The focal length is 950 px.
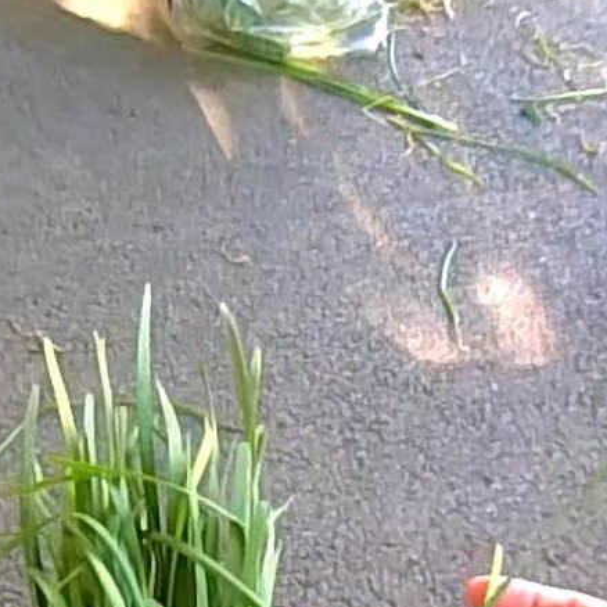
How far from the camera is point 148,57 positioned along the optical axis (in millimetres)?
1389

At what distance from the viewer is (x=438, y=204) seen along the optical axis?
4.044ft

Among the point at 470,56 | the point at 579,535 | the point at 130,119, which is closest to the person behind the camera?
the point at 579,535

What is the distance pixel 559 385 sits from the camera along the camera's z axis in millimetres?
1050

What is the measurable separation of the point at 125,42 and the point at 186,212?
37.1 cm

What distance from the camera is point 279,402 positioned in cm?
99.6

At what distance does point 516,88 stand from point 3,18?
2.501 ft

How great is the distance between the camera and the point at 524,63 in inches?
57.43

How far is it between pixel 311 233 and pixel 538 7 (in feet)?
2.157

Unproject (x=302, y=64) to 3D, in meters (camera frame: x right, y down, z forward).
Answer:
(-0.001, -0.347, 1.397)

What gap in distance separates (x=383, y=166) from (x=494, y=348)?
0.323 meters

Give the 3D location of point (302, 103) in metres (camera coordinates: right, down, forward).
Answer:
(-0.001, -0.281, 1.349)

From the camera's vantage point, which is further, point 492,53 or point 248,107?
point 492,53

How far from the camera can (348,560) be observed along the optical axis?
883 mm

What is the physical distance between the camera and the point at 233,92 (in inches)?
53.13

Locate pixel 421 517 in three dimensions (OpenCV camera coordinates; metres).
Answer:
(0.116, 0.211, 0.922)

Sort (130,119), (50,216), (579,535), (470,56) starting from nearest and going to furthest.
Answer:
(579,535), (50,216), (130,119), (470,56)

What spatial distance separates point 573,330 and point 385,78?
505 millimetres

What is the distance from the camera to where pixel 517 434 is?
1.002 meters

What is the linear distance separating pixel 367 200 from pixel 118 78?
0.411 m

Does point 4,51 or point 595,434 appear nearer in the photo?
point 595,434

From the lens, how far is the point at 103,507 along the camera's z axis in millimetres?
394

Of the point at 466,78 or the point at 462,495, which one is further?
the point at 466,78
